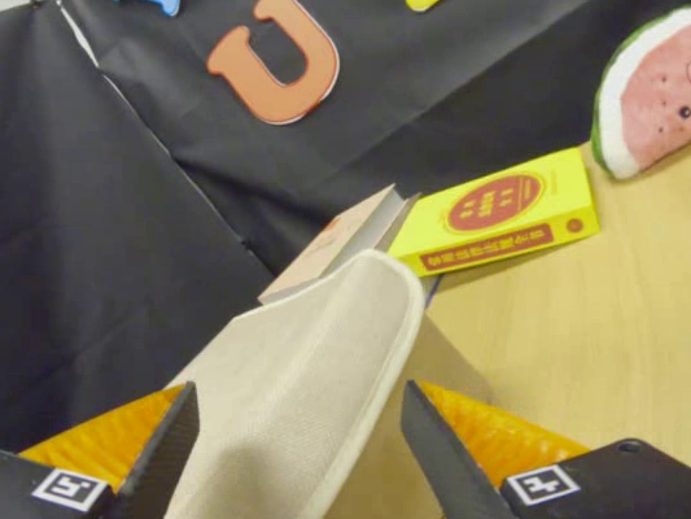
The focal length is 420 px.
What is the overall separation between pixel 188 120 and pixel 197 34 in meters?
0.276

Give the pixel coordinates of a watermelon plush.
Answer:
(682, 83)

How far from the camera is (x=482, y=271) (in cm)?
49.8

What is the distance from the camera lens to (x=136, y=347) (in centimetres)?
94.1

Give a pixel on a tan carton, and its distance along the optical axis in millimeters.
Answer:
[336, 243], 628 millimeters

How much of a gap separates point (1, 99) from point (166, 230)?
674mm

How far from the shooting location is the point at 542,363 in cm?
30.8

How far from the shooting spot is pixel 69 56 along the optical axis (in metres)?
0.926

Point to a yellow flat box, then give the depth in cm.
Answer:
(501, 213), 46.2 cm

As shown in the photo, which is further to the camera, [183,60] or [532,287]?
[183,60]

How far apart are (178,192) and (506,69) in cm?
90.7

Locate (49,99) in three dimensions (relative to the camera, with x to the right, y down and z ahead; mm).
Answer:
(-843, -492, 882)

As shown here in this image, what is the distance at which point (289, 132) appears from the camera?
924mm

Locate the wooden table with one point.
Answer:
[611,336]

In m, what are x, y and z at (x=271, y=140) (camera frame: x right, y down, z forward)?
(-0.177, -0.325, 0.957)

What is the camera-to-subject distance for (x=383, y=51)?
0.721 meters

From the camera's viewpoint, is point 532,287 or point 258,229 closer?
point 532,287

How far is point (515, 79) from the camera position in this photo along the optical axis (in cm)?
64.1

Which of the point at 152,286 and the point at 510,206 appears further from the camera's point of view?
the point at 152,286

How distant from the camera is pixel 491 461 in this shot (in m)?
0.096

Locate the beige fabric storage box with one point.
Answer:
[384,518]

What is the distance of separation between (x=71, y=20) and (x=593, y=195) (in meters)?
1.523
